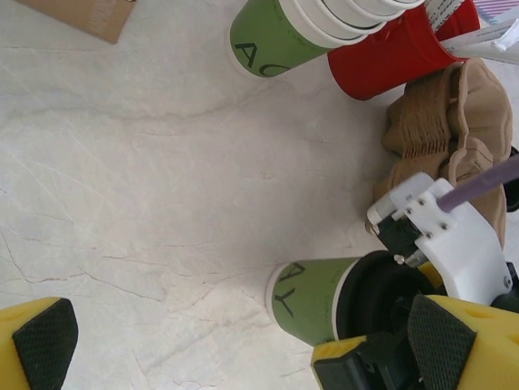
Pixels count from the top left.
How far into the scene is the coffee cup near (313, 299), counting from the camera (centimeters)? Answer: 24.9
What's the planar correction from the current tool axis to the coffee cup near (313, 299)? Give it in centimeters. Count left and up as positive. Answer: -5.2, -11.2
